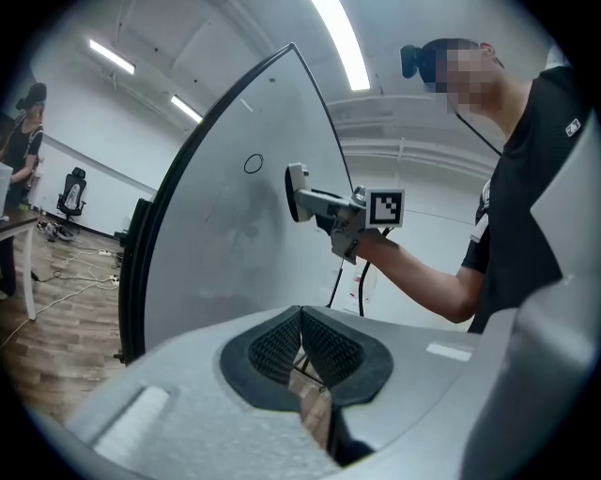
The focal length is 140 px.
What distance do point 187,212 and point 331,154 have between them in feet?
2.165

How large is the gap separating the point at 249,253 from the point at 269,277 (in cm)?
12.6

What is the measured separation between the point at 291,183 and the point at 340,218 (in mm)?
110

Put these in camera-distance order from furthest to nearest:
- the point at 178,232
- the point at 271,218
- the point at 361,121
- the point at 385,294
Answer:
the point at 361,121 > the point at 385,294 > the point at 271,218 > the point at 178,232

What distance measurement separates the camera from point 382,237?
9.37 inches

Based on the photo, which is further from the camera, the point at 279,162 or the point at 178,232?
the point at 279,162

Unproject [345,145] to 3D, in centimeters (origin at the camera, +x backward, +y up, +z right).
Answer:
(-197.4, 148.3, 70.5)

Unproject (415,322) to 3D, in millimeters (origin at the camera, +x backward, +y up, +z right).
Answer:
(-1345, -1063, 1448)

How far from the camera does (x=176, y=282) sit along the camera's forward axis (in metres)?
0.202

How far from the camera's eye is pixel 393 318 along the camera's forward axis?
4.881ft

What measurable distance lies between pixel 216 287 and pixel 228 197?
0.198m

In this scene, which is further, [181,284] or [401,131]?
[401,131]

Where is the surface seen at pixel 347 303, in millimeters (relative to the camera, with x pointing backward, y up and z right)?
(-1726, -862, 621)

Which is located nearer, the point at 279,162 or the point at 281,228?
the point at 279,162

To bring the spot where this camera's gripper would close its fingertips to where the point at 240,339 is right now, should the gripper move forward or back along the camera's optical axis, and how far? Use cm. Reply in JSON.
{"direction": "back", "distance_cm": 5.1}

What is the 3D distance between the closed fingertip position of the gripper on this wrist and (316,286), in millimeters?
759

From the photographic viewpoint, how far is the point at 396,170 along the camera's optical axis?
2009 millimetres

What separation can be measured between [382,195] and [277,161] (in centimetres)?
28.9

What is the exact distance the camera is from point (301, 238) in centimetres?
55.5

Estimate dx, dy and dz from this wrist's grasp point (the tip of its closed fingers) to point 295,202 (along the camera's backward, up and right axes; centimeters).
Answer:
(-14.1, 11.9, -1.8)

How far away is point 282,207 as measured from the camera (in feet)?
1.370

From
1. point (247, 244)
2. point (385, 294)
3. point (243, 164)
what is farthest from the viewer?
point (385, 294)

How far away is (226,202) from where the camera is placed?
0.875 ft

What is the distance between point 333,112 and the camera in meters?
1.982

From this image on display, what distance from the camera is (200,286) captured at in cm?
24.6

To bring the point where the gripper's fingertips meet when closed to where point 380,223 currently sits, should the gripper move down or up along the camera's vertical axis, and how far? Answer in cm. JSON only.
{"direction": "up", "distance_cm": 7.6}

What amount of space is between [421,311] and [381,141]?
239.2 cm
